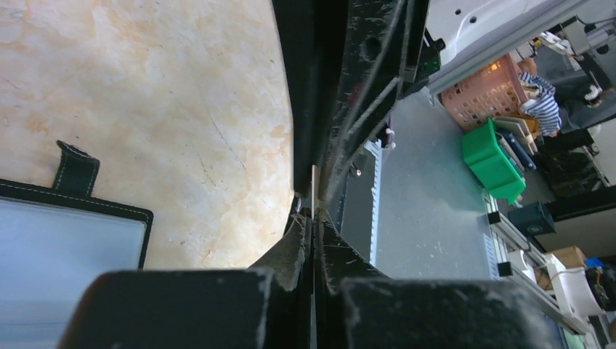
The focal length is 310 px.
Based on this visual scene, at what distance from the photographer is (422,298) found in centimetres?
3.2

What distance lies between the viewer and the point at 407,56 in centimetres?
16.7

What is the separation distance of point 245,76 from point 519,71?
0.678 meters

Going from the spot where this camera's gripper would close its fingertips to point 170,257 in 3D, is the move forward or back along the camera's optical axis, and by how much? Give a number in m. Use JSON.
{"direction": "forward", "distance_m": 0.082}

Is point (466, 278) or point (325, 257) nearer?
point (325, 257)

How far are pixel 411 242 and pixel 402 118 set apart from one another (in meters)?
0.255

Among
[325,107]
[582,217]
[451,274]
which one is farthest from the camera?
[582,217]

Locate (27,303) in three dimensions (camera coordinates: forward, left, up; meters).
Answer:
(0.167, 0.154, -0.069)

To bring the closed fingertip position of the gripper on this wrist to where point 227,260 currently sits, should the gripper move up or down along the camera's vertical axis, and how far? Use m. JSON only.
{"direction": "down", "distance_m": 0.053}

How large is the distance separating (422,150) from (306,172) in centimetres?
50.6

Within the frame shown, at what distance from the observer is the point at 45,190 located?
19.3 centimetres

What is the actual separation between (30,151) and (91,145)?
0.034 meters

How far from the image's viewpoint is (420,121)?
0.663m

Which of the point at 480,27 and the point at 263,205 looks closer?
the point at 263,205

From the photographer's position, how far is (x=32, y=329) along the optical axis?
0.165m

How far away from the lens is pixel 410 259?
445mm

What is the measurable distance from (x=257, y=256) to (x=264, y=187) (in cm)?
7.0

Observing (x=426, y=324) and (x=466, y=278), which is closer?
(x=426, y=324)

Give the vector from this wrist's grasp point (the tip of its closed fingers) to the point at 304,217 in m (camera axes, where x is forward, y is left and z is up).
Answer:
(-0.018, 0.004, 0.001)

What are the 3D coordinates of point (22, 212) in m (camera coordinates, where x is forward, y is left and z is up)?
(0.179, 0.168, -0.022)

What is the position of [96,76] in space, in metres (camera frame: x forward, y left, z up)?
(0.244, 0.171, 0.077)

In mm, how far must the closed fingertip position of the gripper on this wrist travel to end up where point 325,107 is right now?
52

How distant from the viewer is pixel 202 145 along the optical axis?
28.7cm

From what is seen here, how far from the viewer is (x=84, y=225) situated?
0.644 feet

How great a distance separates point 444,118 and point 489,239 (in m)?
0.306

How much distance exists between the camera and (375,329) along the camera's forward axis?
31mm

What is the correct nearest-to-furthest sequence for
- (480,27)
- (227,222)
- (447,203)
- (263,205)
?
(227,222)
(263,205)
(480,27)
(447,203)
